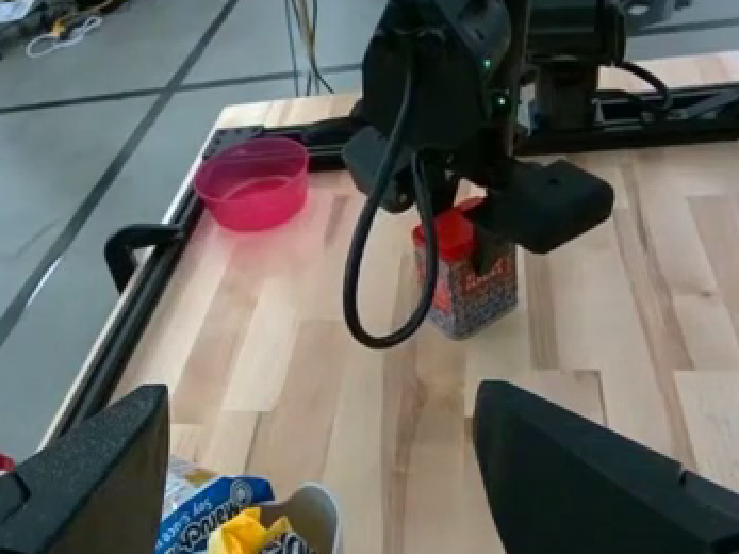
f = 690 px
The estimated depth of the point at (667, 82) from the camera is 76 centimeters.
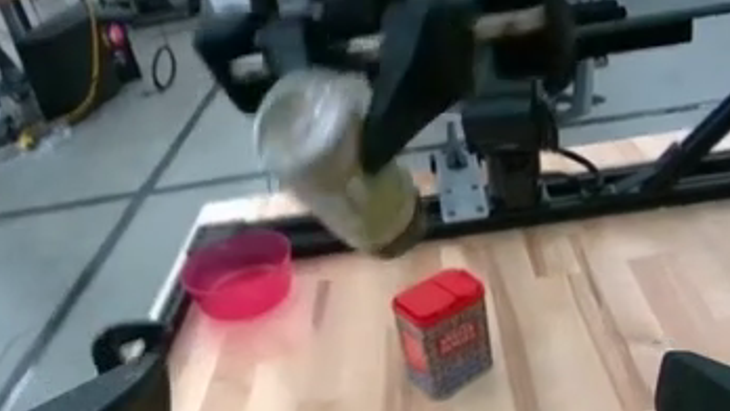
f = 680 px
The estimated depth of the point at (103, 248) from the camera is 269 centimeters.
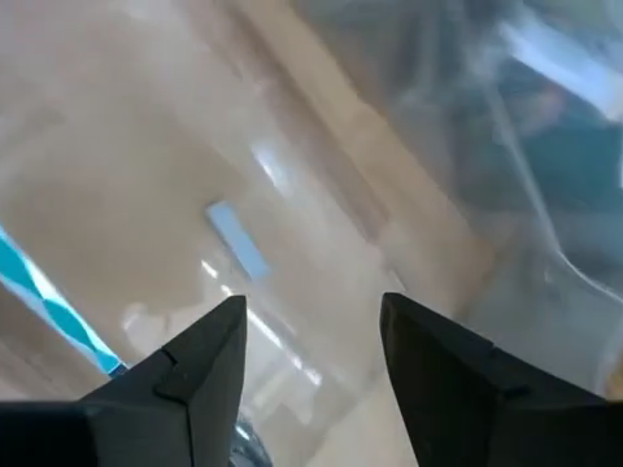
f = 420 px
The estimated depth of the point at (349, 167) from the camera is 21 centimeters.
